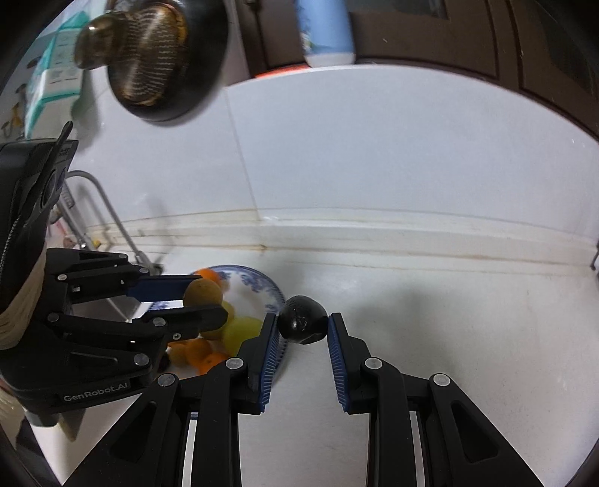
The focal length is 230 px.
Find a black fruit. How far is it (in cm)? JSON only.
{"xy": [302, 324], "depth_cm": 10.6}
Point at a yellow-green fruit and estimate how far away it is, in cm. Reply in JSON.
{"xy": [242, 332], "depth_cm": 20.5}
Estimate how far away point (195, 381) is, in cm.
6.9
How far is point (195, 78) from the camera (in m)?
0.185
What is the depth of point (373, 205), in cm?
28.7
